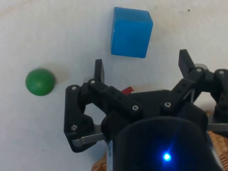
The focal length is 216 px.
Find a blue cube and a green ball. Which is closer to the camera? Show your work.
Blue cube: pixel (130, 32), depth: about 27.1 cm
Green ball: pixel (40, 82), depth: about 33.4 cm
Compare the depths: 27.1 < 33.4
Answer: blue cube
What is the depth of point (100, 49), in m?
0.344
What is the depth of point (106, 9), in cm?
30.8
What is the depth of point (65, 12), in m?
0.309
